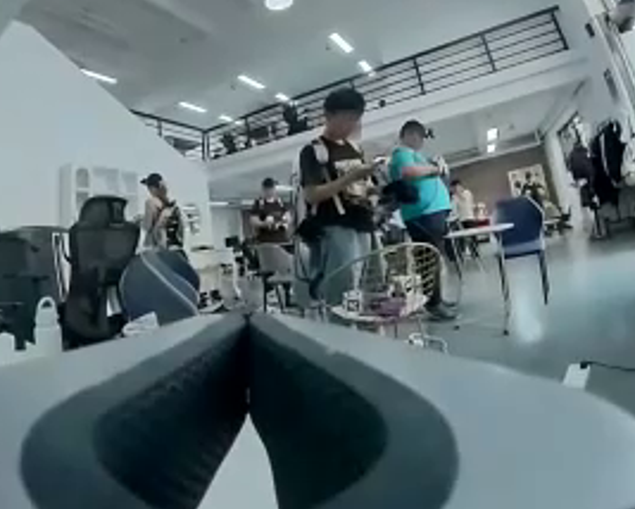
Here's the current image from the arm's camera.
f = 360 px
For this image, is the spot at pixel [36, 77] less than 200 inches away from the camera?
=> yep
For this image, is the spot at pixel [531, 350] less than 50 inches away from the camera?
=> nope
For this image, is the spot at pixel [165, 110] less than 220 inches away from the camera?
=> nope
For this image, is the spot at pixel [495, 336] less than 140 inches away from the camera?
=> yep
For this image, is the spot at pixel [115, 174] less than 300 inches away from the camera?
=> yep
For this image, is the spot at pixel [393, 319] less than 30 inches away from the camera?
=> nope
